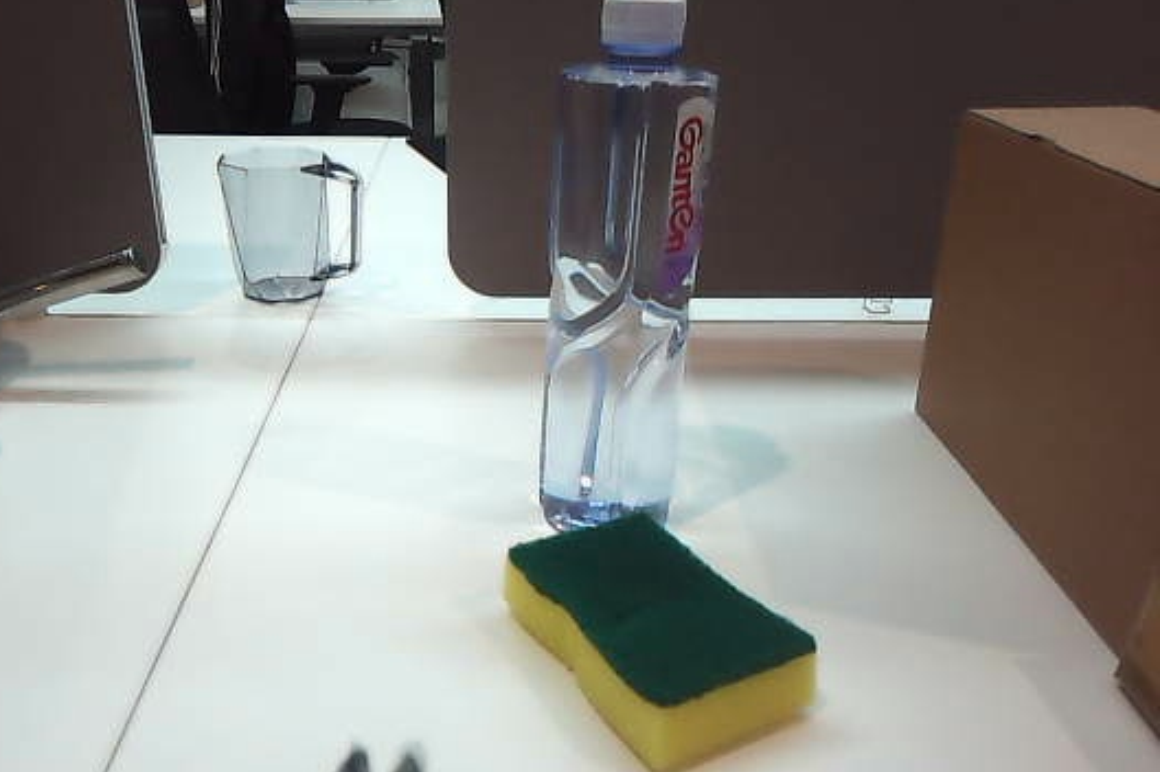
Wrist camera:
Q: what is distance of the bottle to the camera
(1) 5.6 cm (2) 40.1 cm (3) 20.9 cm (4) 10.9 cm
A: 2
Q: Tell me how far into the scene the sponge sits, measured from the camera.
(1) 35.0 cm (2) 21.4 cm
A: 1
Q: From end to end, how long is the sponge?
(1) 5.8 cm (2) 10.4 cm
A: 2
